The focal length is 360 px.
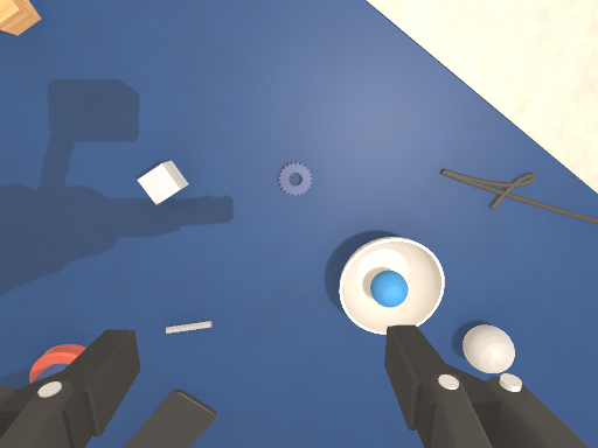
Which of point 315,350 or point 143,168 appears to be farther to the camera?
point 315,350

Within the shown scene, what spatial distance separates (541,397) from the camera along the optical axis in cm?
49.8

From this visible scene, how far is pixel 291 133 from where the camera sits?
1.284 feet

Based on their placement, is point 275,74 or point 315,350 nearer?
point 275,74

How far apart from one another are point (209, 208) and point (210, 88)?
13.1 cm

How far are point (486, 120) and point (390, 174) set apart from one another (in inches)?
4.64

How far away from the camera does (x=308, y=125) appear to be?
1.277 ft

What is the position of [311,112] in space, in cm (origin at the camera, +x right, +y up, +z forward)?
(1.3, 12.1, 38.6)

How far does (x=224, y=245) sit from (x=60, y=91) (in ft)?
0.777

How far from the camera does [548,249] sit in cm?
43.7

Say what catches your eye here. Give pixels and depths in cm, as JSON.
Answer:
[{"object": "bowl", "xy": [400, 260], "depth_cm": 43.1}, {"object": "cube", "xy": [16, 15], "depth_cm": 33.1}, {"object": "gear", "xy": [294, 169], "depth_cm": 39.4}, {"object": "ball", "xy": [389, 288], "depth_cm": 39.6}, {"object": "block", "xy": [162, 181], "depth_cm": 37.0}]

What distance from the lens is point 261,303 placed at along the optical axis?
44.7 centimetres

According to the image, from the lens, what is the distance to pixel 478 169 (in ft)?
1.337

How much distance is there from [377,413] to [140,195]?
1.401 ft

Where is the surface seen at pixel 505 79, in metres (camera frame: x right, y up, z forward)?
(0.551, 0.385, 0.951)

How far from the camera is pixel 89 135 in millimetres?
387

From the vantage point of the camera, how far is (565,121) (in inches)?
38.79

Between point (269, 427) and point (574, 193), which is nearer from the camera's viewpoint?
point (574, 193)
